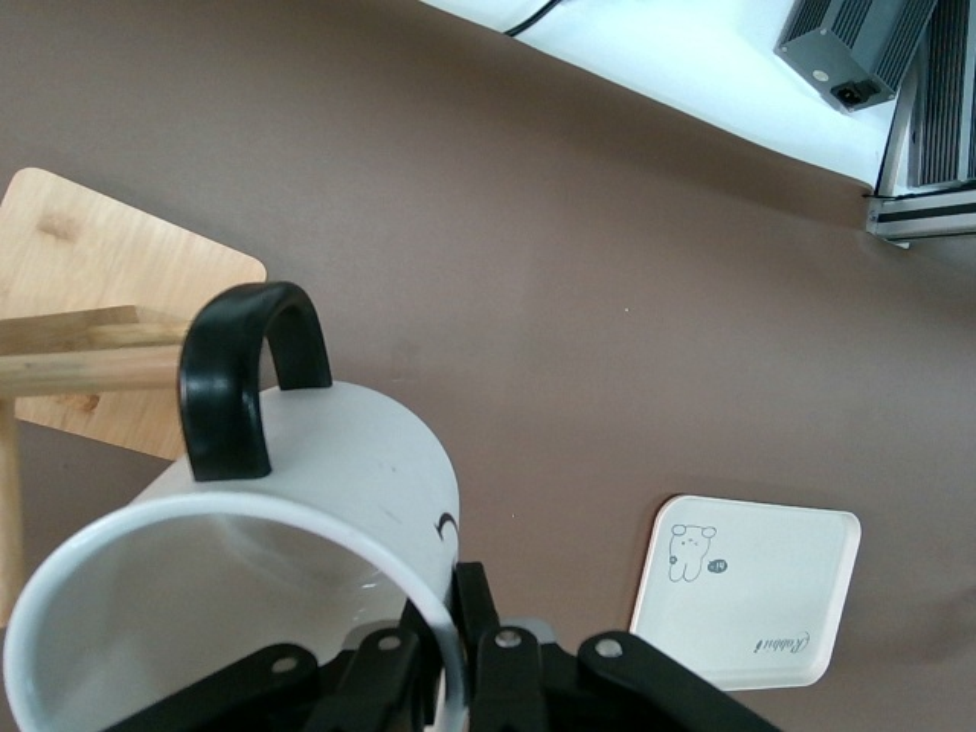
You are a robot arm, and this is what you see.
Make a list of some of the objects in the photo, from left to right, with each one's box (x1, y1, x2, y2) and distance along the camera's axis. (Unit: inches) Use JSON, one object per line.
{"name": "wooden mug rack", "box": [0, 168, 267, 627], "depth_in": 15.8}
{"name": "white rectangular tray", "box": [631, 496, 860, 691], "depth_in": 26.2}
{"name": "gray metal power supply", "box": [776, 0, 936, 110], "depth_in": 22.1}
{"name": "aluminum profile frame", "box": [866, 188, 976, 247], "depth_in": 24.9}

